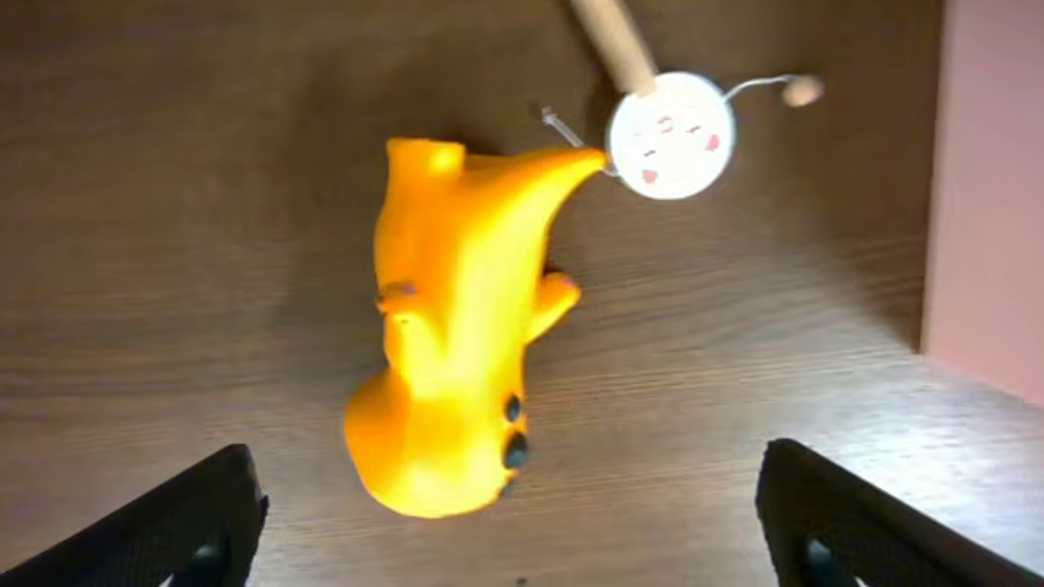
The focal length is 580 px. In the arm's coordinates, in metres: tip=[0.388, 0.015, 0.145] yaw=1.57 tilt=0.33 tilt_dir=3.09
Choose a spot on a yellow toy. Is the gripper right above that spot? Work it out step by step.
Yellow toy: pixel (469, 304)
Where the gripper would land: (508, 335)
Offset right in the picture ≈ -0.012 m
Offset up in the picture ≈ 0.012 m
Picture right, in the arm's axes = (cos(yaw), sin(yaw)) = (cos(1.57), sin(1.57)) = (0.001, 1.000)
Picture up, in the arm's axes = (-sin(yaw), cos(yaw)) = (-1.000, 0.001)
Move = offset right × picture right + offset up × picture up = -0.012 × (0.001, 1.000) + 0.012 × (-1.000, 0.001) = (-0.012, -0.012) m
Goal = tip + move = (0.388, 0.015) + (-0.012, -0.012) = (0.376, 0.003) m
Distance to move = √((-0.012)² + (-0.012)²) = 0.017 m
Lined up (within 0.02 m)? 0.017 < 0.02, so yes
